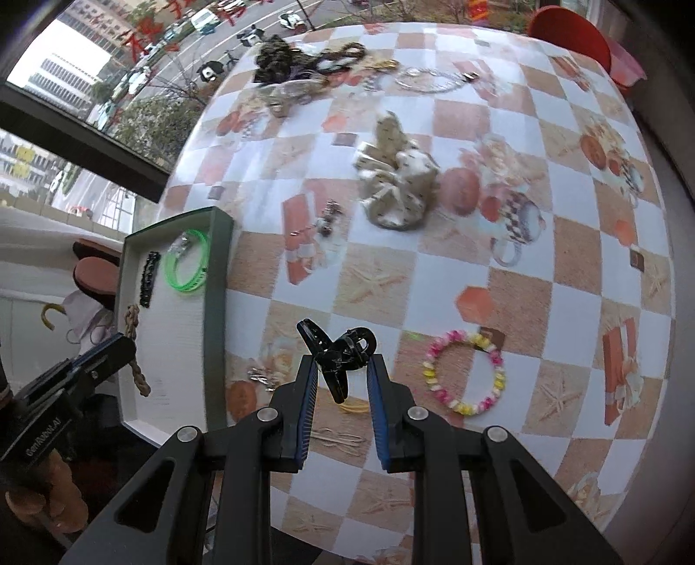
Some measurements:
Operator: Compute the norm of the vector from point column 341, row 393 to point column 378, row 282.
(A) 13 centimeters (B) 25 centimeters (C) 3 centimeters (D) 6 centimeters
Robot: A
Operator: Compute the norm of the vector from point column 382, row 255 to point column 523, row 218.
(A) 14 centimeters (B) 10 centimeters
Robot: A
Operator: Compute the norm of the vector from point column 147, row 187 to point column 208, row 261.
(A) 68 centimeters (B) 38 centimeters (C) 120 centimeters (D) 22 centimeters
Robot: A
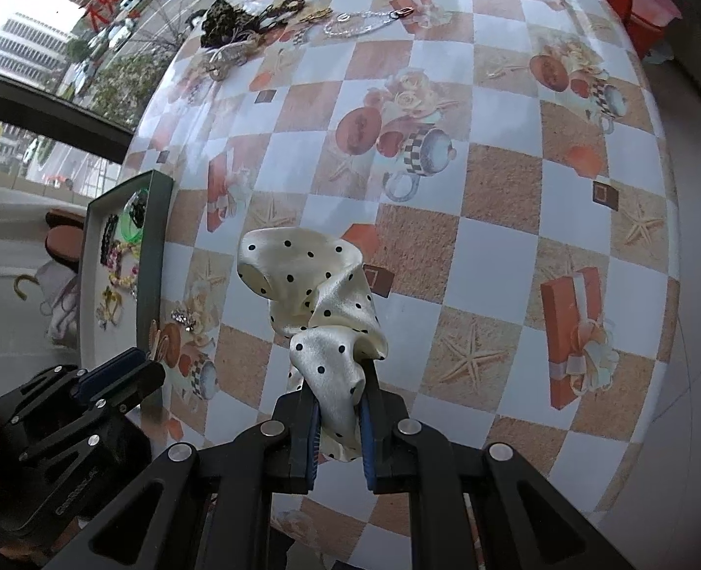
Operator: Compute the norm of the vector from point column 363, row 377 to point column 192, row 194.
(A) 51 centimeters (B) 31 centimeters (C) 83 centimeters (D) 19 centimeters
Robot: B
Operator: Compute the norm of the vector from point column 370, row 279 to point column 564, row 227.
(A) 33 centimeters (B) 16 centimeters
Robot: B
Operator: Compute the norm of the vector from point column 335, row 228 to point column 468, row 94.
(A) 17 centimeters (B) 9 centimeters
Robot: A
